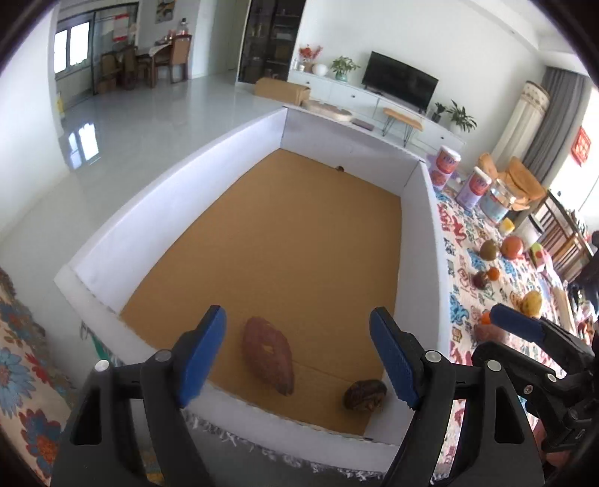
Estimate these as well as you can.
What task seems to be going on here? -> Produce seems to be getting moved into or out of the box.
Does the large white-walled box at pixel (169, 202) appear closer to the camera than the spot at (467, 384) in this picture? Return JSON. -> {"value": false}
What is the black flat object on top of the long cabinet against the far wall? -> A television
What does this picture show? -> A robot gripper with blue-padded fingers is held over a large open box with a few items of produce in it, on a table with a floral cloth in a bright living room.
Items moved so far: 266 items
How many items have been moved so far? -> 266 items
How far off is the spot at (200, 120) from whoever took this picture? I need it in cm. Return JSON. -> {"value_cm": 174.5}
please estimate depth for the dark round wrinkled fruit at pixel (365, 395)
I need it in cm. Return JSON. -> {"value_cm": 16.9}
